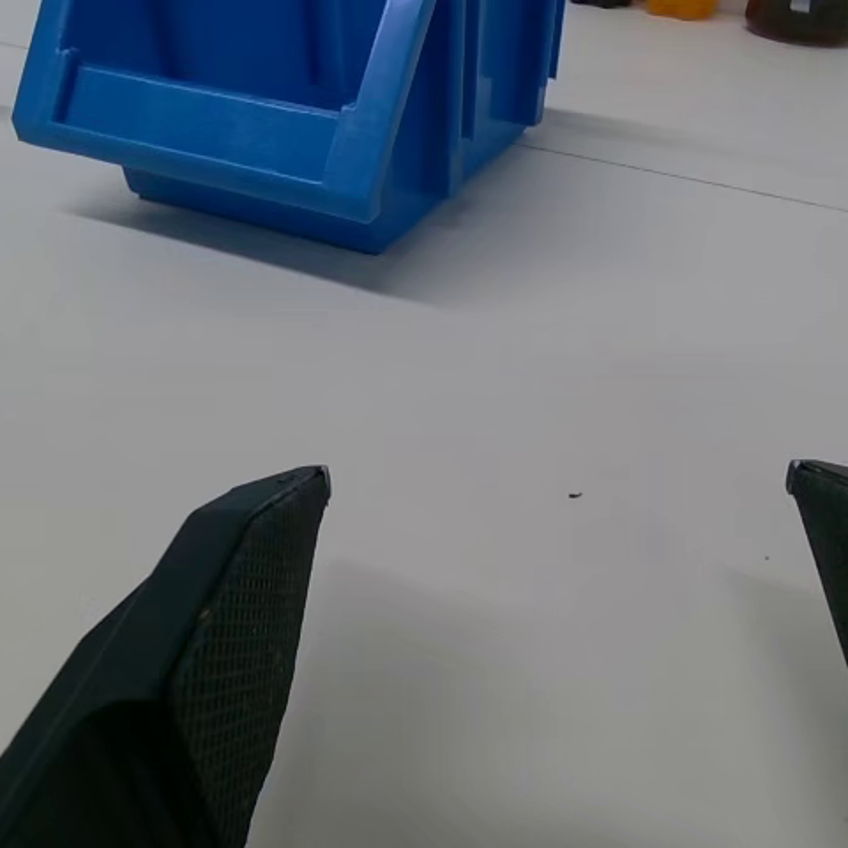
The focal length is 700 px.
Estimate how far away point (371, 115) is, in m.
0.178
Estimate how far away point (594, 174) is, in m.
0.280
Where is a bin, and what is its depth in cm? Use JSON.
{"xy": [287, 106], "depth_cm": 18.6}
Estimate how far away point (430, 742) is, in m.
0.102
